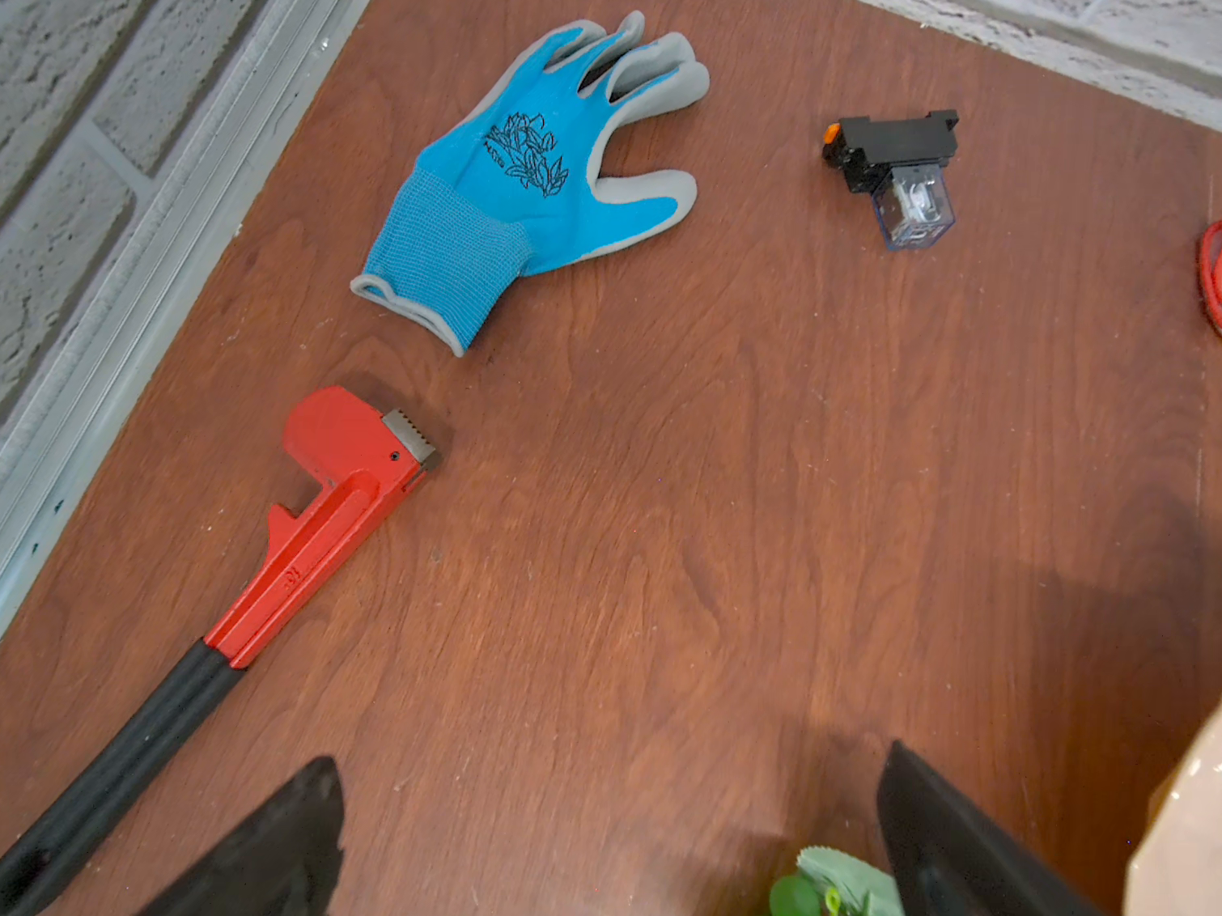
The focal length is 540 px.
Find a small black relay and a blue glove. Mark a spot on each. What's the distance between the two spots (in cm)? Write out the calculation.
Small black relay: pixel (888, 156), depth ≈ 30.4 cm
Blue glove: pixel (506, 207), depth ≈ 28.5 cm
Offset across the image ≈ 21.3 cm
Depth offset = 30.4 − 28.5 = 1.9 cm
Straight-line distance = √(offset across the image² + depth offset²) = √(21.3² + 1.9²) = 21.4 cm
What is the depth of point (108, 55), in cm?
27.8
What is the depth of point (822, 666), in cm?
25.2
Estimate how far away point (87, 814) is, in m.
0.21
